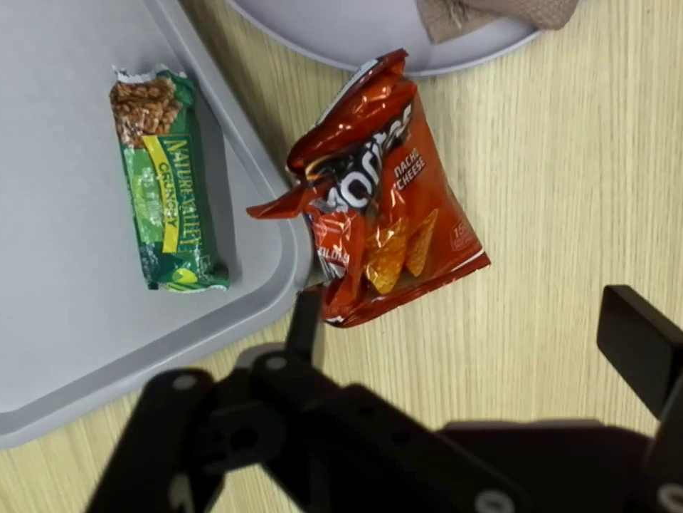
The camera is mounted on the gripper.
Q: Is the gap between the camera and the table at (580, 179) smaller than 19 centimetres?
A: no
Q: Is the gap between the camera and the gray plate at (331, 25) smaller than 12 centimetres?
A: no
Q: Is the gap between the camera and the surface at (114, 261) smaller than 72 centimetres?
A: yes
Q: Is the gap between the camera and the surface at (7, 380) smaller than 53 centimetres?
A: yes
